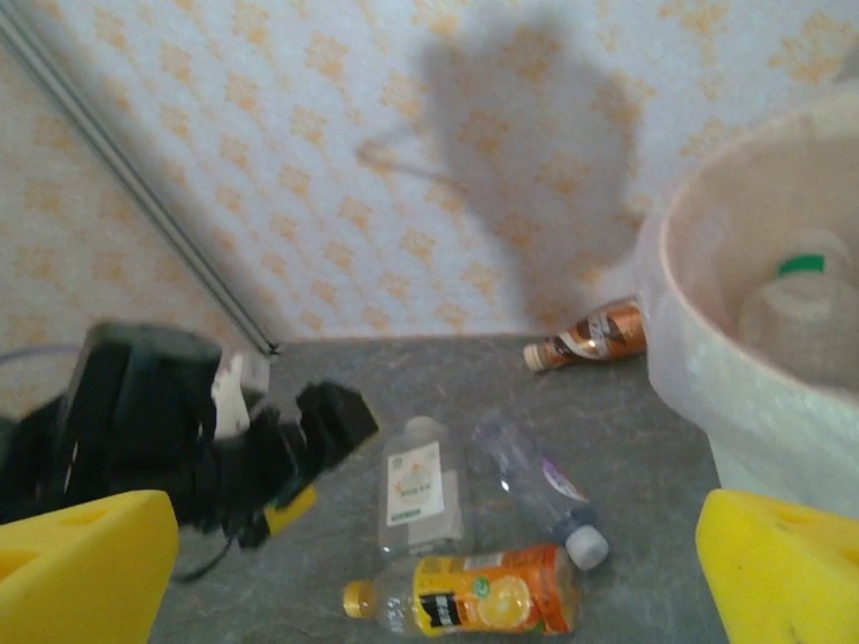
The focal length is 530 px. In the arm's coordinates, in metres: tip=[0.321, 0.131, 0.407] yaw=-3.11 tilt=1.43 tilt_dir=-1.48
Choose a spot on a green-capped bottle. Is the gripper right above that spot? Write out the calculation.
Green-capped bottle: pixel (805, 302)
Where the gripper would land: below the image
Error right in the image ≈ 0.168 m
Error up in the image ≈ 0.198 m
Image right, in the arm's axes = (cos(yaw), sin(yaw)) = (cos(-3.11), sin(-3.11)) = (-1.000, -0.032)
Image up, in the arm's axes = (-sin(yaw), cos(yaw)) = (0.032, -1.000)
Move = error right · image right + error up · image up = 0.168 · (-1.000, -0.032) + 0.198 · (0.032, -1.000) = (-0.162, -0.203) m
Goal = tip + move = (0.321, 0.131) + (-0.162, -0.203) = (0.159, -0.072) m
Distance to move = √((-0.162)² + (-0.203)²) = 0.260 m
Lined up (within 0.02 m)? 0.260 ≥ 0.02, so no
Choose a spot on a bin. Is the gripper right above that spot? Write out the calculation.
Bin: pixel (765, 416)
Where the gripper would land: below the image
Error right in the image ≈ 0.091 m
Error up in the image ≈ 0.081 m
Image right, in the arm's axes = (cos(yaw), sin(yaw)) = (cos(-3.11), sin(-3.11)) = (-1.000, -0.032)
Image up, in the arm's axes = (-sin(yaw), cos(yaw)) = (0.032, -1.000)
Move = error right · image right + error up · image up = 0.091 · (-1.000, -0.032) + 0.081 · (0.032, -1.000) = (-0.088, -0.084) m
Goal = tip + move = (0.321, 0.131) + (-0.088, -0.084) = (0.233, 0.047) m
Distance to move = √((-0.088)² + (-0.084)²) = 0.122 m
Lined up (within 0.02 m)? 0.122 ≥ 0.02, so no
